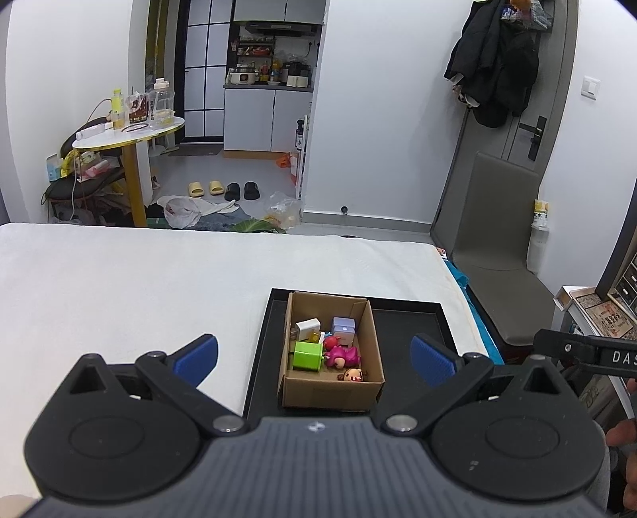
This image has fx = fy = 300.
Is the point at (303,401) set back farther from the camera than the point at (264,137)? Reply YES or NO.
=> NO
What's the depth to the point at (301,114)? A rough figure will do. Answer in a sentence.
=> The range from the camera to the point at (301,114) is 233 cm.
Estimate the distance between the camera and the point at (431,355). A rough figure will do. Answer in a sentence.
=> Judging by eye, the point at (431,355) is 11 cm from the camera.
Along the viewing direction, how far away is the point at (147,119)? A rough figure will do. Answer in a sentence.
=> The point at (147,119) appears at a camera distance of 105 cm.
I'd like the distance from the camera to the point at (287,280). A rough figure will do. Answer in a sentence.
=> Seen from the camera, the point at (287,280) lies at a depth of 68 cm.
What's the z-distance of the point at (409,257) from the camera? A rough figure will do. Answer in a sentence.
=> From where the picture was taken, the point at (409,257) is about 81 cm away.
